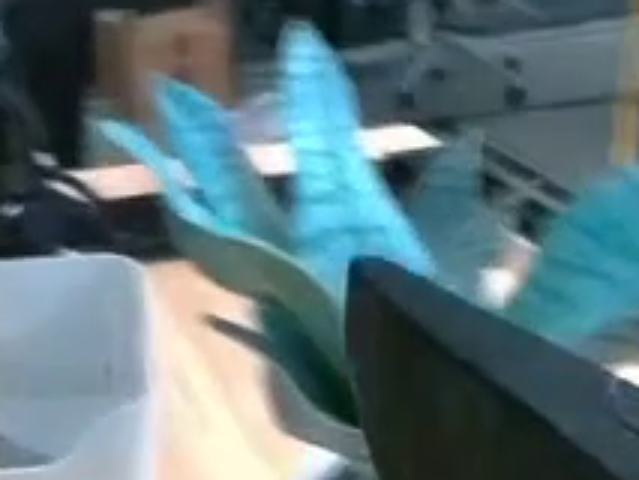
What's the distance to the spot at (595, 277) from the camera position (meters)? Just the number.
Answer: 0.309
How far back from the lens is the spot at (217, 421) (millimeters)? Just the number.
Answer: 513
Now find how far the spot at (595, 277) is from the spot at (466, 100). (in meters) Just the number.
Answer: 3.414
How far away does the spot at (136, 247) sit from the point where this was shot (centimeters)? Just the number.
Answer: 67.0
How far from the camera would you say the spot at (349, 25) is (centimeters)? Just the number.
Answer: 363.8
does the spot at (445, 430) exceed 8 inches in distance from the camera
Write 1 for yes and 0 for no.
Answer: 0
